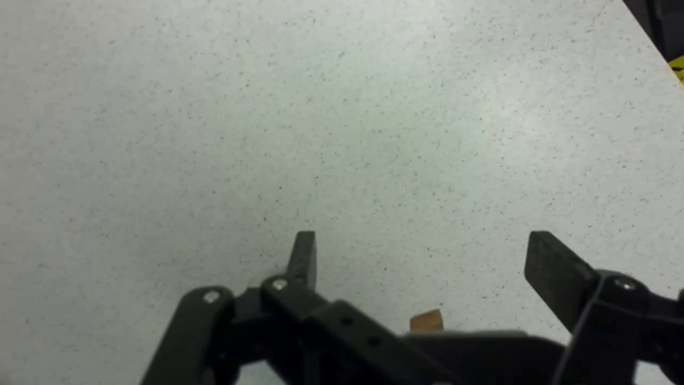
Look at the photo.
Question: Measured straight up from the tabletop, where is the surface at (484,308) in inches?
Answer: 0.0

